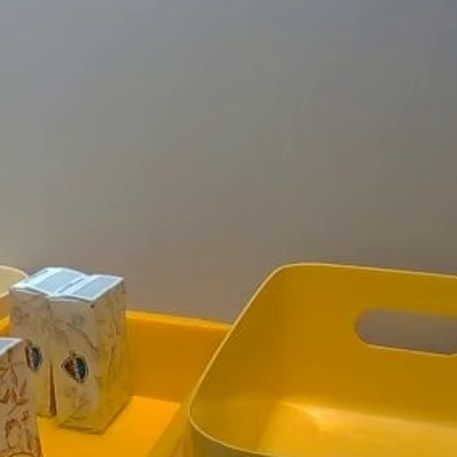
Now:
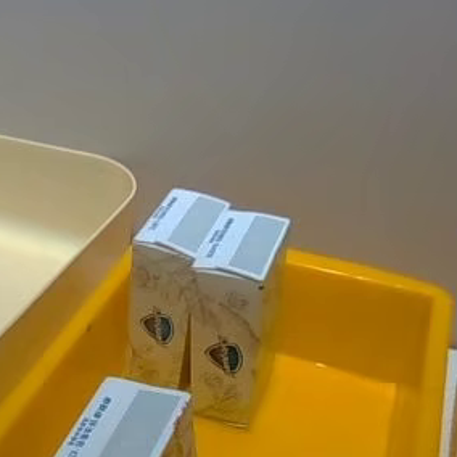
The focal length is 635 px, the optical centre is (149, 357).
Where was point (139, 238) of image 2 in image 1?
[14, 287]
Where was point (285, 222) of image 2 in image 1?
[119, 279]
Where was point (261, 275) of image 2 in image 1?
[92, 298]
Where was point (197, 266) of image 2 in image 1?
[50, 297]
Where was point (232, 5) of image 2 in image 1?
[88, 155]
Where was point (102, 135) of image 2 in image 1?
[7, 252]
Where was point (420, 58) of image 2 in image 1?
[208, 180]
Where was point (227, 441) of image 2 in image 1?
[84, 442]
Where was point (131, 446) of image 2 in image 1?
out of view
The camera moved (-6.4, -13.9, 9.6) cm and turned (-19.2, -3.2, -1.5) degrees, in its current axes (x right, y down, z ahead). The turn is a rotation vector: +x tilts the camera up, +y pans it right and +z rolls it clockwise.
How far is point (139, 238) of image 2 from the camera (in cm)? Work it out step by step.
Same point in image 1: (14, 287)
Lens distortion: small
With the camera's turn undone = (14, 287) rotated by (19.2, 3.2, 1.5) degrees = (44, 53)
Shift in y = 53 − 238 = -185 px
Pixels from centre = 53 − 357 = -304 px
Depth = (focal length × move down − pixels from centre × move ahead) / shift = (635 × (-13.9) − (-304) × 9.6) / (-185) = (-8826.5 − (-2918.4)) / (-185) = -5908.1 / (-185) = 31.9 cm
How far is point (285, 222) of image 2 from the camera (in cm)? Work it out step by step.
Same point in image 1: (119, 279)
Lens distortion: small
With the camera's turn undone = (119, 279) rotated by (19.2, 3.2, 1.5) degrees = (159, 44)
Shift in y = 44 − 222 = -178 px
Pixels from centre = 44 − 357 = -313 px
Depth = (focal length × move down − pixels from centre × move ahead) / shift = (635 × (-13.9) − (-313) × 9.6) / (-178) = (-8826.5 − (-3004.8)) / (-178) = -5821.7 / (-178) = 32.7 cm
